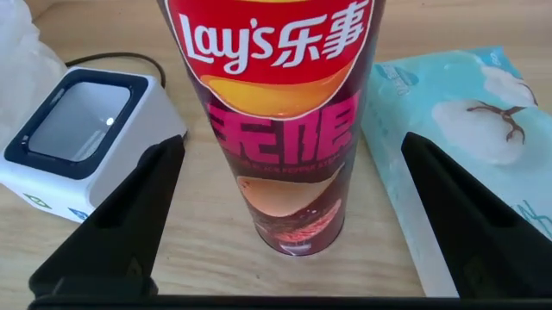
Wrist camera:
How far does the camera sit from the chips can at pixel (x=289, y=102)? 7.8 cm
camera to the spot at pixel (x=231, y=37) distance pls 6.3 cm
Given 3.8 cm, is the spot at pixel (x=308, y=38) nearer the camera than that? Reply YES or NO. NO
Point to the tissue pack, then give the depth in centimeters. (x=456, y=95), 19.2 cm
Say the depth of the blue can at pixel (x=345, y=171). not in the image
